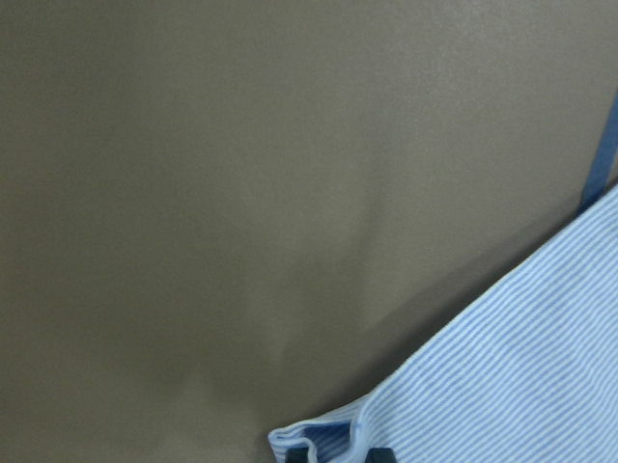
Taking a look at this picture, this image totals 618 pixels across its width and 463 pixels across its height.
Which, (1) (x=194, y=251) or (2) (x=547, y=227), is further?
(2) (x=547, y=227)

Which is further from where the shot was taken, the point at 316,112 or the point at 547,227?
the point at 547,227

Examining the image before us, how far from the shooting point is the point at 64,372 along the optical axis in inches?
5.51

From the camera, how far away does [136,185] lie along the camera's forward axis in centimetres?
14.5

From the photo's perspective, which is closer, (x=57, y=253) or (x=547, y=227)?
(x=57, y=253)

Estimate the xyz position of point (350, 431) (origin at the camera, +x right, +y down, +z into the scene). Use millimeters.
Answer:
(14, 68, 155)

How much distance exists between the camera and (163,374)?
0.147 meters

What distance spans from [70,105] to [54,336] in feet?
0.237

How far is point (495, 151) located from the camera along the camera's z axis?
17.2 cm

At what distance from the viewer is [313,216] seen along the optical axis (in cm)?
15.8

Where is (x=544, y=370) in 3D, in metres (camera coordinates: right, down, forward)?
(0.091, 0.053, 0.173)

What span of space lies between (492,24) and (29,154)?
0.554ft

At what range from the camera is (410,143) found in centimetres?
16.6

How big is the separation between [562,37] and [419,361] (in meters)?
0.140

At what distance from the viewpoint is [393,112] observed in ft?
0.539

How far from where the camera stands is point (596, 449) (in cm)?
17.5

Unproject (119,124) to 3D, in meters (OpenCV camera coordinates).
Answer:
(-0.061, -0.035, 0.144)

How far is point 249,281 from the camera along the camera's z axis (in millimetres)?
153

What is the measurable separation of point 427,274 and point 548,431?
78 mm

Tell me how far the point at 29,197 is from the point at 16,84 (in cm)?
3.5

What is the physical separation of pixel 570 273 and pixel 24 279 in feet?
0.637
